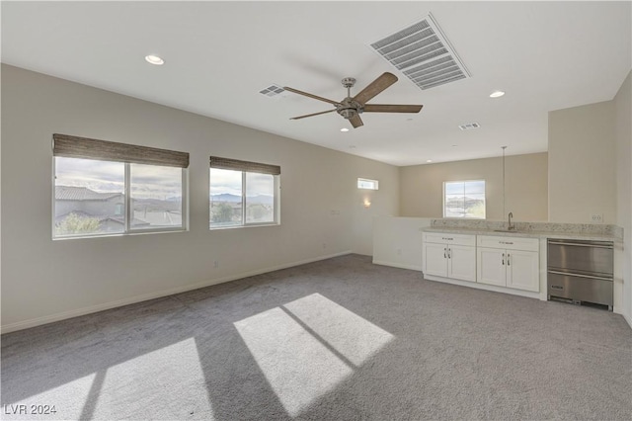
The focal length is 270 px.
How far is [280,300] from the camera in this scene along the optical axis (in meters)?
3.90

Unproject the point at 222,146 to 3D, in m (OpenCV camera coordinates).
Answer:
(-1.66, -1.13, 4.80)

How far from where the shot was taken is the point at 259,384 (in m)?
2.09

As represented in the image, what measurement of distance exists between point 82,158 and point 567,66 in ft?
18.9

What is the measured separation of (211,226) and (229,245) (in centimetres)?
47

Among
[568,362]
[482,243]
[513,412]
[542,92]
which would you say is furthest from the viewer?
[482,243]

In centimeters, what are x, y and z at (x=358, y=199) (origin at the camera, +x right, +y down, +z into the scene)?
(129, -34, 811)

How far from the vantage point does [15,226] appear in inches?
116

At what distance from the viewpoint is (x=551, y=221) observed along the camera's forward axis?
4164 millimetres

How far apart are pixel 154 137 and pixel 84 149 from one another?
86cm

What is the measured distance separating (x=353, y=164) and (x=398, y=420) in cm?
677

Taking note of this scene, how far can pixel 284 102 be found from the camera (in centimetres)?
391

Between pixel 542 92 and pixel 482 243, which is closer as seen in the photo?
pixel 542 92

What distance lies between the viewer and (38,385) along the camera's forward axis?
2.09m

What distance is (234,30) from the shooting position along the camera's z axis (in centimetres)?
232

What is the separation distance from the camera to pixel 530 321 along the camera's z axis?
3.17 metres

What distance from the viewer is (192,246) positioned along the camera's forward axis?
439 centimetres

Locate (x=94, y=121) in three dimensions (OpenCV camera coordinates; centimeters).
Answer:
(-284, -114, 346)

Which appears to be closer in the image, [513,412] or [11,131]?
[513,412]

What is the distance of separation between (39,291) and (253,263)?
2.93 metres

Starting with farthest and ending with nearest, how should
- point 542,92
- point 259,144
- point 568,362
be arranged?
point 259,144 → point 542,92 → point 568,362

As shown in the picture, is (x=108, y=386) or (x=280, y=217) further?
(x=280, y=217)

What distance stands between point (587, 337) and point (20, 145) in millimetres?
6381
